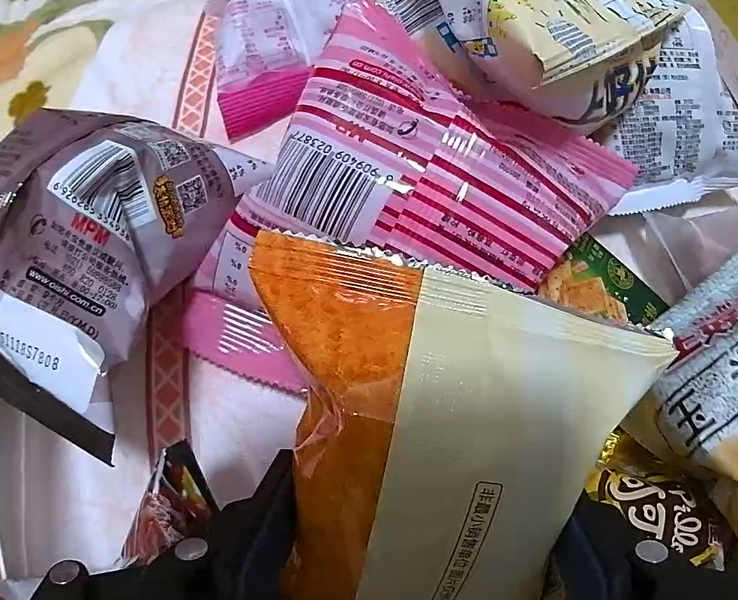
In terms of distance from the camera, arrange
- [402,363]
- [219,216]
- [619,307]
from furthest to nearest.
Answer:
1. [619,307]
2. [219,216]
3. [402,363]

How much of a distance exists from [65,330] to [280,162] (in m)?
0.07

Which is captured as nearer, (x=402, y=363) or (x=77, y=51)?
(x=402, y=363)

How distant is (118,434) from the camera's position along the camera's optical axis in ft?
0.49

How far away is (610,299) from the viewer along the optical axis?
0.16 meters

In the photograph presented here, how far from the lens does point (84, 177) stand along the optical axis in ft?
0.34

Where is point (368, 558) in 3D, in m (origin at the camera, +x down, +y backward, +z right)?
(0.057, -0.091, -0.001)

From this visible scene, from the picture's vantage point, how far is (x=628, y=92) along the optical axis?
0.14 m

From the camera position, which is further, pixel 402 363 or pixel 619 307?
pixel 619 307

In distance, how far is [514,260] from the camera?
118 millimetres

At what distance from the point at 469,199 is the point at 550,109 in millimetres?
37

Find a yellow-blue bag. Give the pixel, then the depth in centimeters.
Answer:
(541, 28), 9.5 centimeters

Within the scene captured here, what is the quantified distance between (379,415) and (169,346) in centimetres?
10.7

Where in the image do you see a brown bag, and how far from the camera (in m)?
(48, 245), 0.100 m

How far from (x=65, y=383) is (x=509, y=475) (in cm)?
10.5

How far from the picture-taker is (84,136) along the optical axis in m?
0.11

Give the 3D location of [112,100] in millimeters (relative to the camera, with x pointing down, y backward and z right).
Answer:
(-105, -197, -135)

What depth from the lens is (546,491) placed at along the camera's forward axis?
8.2cm

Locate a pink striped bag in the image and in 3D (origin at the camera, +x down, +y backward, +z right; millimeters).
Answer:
(423, 186), at (-30, -117, 14)

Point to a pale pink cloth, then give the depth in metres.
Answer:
(123, 55), 0.211 metres

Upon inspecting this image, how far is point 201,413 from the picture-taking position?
0.15 meters
